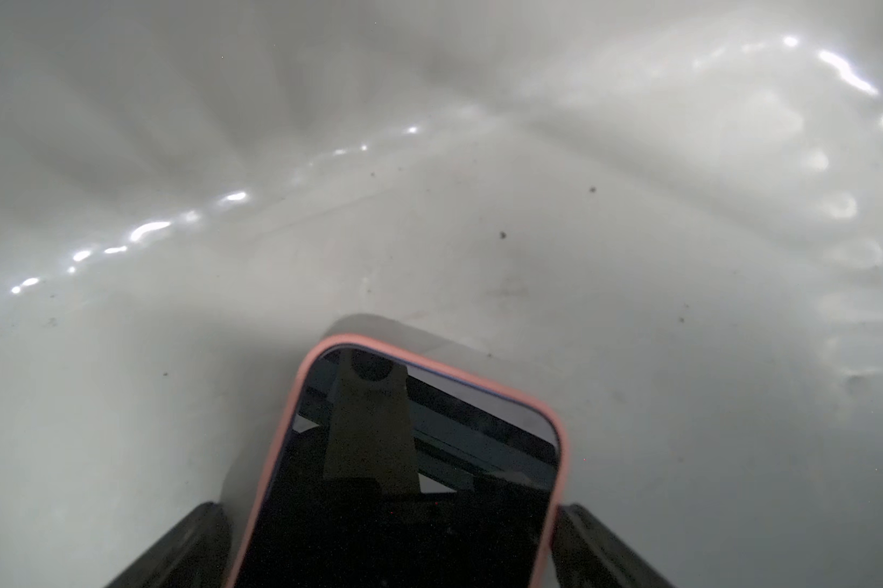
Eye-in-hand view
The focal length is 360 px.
Is the pink-cased phone at a distance of less than 0.075 metres from the tips of the gripper fingers?
A: Yes
B: No
Answer: A
